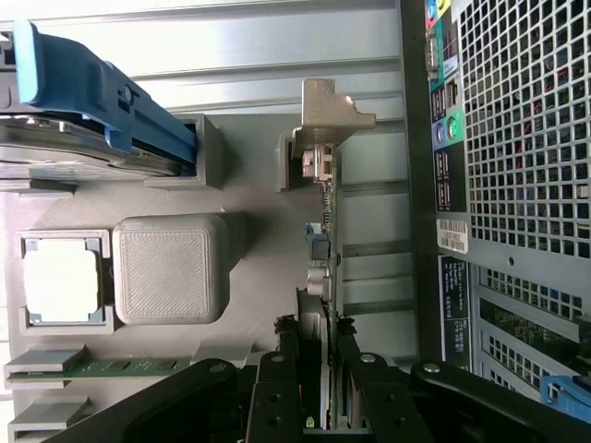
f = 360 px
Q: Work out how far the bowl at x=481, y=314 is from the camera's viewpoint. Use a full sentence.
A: There isn't a bowl in this view.
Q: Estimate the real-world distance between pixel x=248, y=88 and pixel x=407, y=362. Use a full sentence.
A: The distance of pixel x=248, y=88 from pixel x=407, y=362 is about 21.0 centimetres.
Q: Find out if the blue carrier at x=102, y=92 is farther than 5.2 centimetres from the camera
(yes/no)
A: Yes.
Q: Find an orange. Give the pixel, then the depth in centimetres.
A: I can't answer that: there isn't an orange in the photo.
